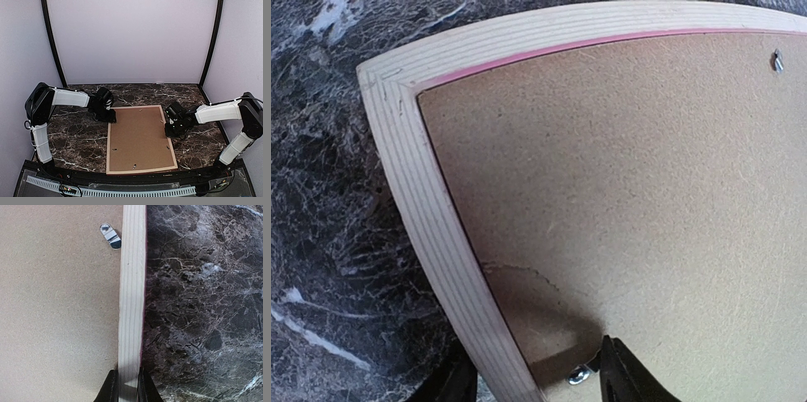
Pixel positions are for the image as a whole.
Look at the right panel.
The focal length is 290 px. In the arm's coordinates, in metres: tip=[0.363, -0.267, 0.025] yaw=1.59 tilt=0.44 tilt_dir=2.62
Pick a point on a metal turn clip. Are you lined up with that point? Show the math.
Metal turn clip: pixel (578, 376)
Where the gripper would land: (534, 345)
Offset right in the picture ≈ 0.019 m
Offset up in the picture ≈ -0.019 m
Picture right, in the arm's axes = (cos(yaw), sin(yaw)) = (cos(1.59), sin(1.59)) = (-0.019, 1.000)
Picture up, in the arm's axes = (-sin(yaw), cos(yaw)) = (-1.000, -0.019)
Move = offset right · picture right + offset up · picture up = 0.019 · (-0.019, 1.000) + (-0.019) · (-1.000, -0.019) = (0.019, 0.019) m
Target = tip + move = (0.363, -0.267) + (0.019, 0.019) = (0.382, -0.248) m
Length of the move = √(0.019² + 0.019²) = 0.027 m
Lined up (within 0.02 m)? 0.027 ≥ 0.02, so no
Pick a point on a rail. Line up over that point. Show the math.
Rail: pixel (431, 218)
Where the gripper would land: (534, 345)
Offset right in the picture ≈ -0.032 m
Offset up in the picture ≈ 0.050 m
Picture right, in the arm's axes = (cos(yaw), sin(yaw)) = (cos(1.59), sin(1.59)) = (-0.019, 1.000)
Picture up, in the arm's axes = (-sin(yaw), cos(yaw)) = (-1.000, -0.019)
Move = offset right · picture right + offset up · picture up = -0.032 · (-0.019, 1.000) + 0.050 · (-1.000, -0.019) = (-0.049, -0.033) m
Target = tip + move = (0.363, -0.267) + (-0.049, -0.033) = (0.314, -0.300) m
Length of the move = √((-0.049)² + (-0.033)²) = 0.059 m
Lined up before moving (within 0.02 m)? 0.059 ≥ 0.02, so no
